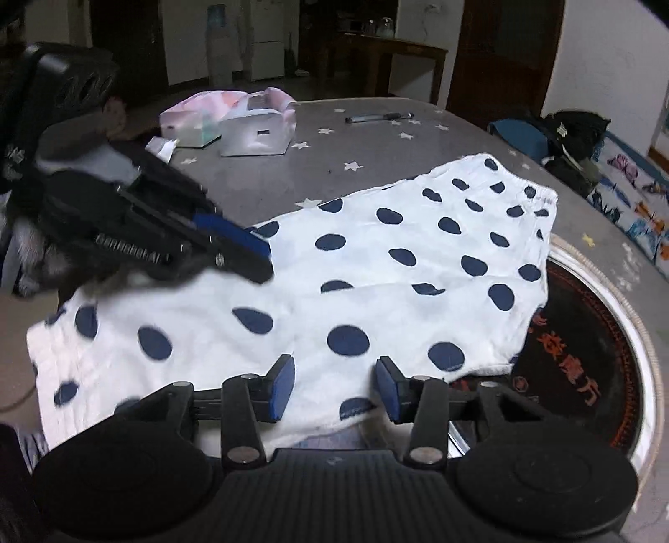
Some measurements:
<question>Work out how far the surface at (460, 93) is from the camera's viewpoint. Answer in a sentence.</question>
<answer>From where the picture was taken, the surface at (460, 93) is about 201.3 cm away.</answer>
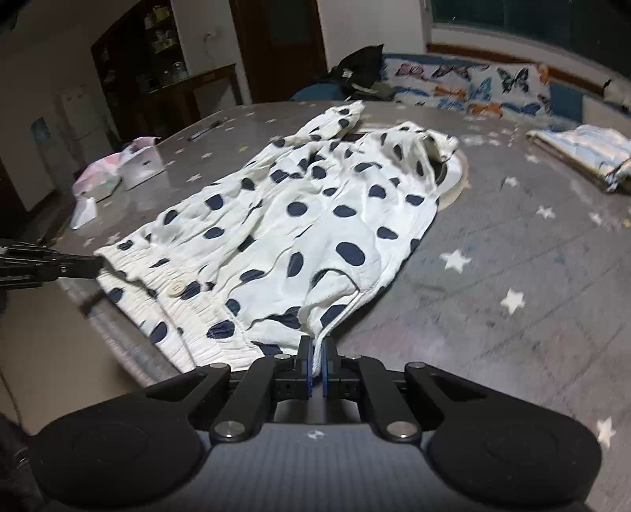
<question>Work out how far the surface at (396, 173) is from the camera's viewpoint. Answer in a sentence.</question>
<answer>From where the picture was taken, the surface at (396, 173) is about 31.1 cm away.</answer>
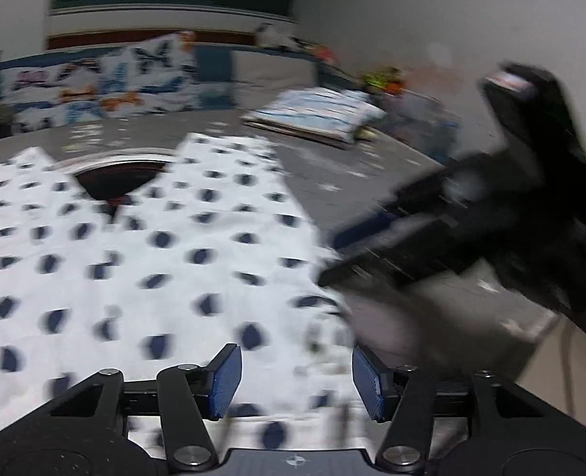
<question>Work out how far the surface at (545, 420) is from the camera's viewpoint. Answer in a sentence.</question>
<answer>From where the picture was taken, the surface at (545, 420) is about 5.8 cm away.</answer>
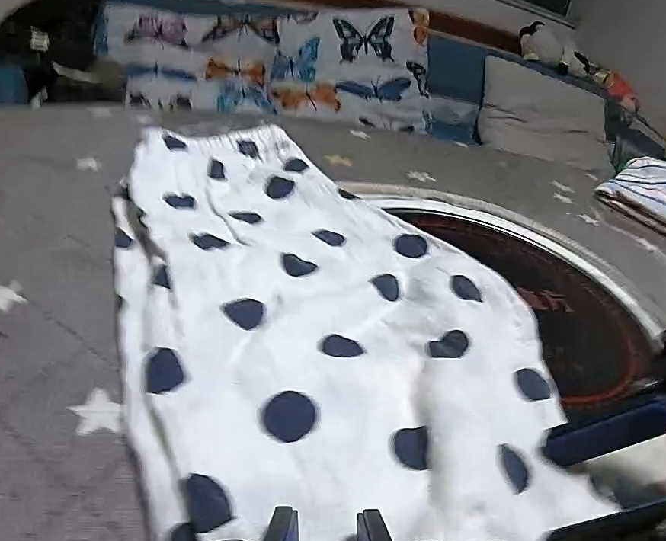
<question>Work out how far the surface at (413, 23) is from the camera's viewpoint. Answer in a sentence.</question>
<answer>From where the picture was taken, the surface at (413, 23) is about 189.0 cm away.</answer>
